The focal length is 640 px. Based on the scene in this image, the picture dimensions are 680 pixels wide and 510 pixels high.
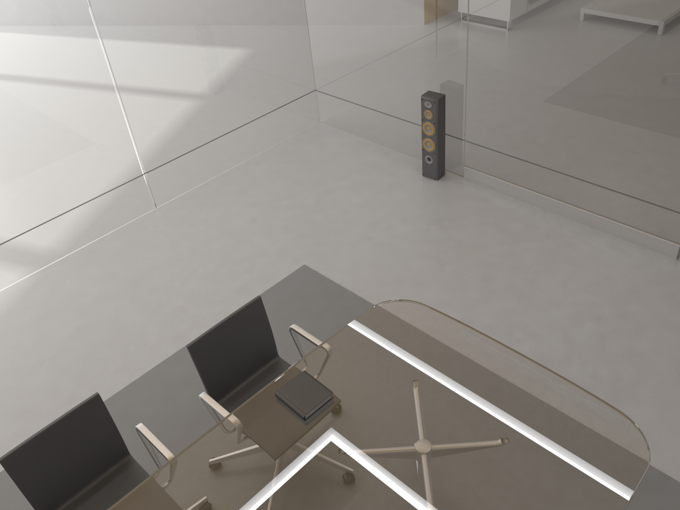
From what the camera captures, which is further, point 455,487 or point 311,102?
point 311,102

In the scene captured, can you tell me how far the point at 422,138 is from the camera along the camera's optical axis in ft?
16.5

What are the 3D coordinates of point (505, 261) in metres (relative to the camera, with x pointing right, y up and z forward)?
(1.12, -0.04, 4.31)

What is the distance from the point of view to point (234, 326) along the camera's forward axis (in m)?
2.98

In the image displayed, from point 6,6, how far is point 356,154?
9.34 ft

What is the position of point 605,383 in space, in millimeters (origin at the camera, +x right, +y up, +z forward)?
(1430, -691, 3436)

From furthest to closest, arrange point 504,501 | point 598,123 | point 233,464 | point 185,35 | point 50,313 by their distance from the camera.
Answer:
point 185,35
point 50,313
point 598,123
point 233,464
point 504,501

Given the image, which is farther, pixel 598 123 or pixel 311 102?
pixel 311 102

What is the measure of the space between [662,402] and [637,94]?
1.79 m

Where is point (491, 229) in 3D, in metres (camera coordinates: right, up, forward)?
(1.09, 0.19, 4.60)

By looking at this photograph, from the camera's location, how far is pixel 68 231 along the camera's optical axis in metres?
4.78

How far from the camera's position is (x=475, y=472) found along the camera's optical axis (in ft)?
7.53

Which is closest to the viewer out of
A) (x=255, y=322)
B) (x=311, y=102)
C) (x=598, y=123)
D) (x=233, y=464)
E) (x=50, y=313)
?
(x=233, y=464)

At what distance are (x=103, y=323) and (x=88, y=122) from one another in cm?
145

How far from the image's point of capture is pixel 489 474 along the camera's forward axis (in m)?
2.28

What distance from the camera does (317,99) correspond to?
604cm

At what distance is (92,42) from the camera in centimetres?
436

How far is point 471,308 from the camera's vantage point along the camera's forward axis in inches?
157

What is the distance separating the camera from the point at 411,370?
2695mm

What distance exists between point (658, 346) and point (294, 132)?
3.70 metres

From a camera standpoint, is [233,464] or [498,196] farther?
[498,196]

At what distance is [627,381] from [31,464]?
114 inches

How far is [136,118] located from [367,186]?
1852 mm
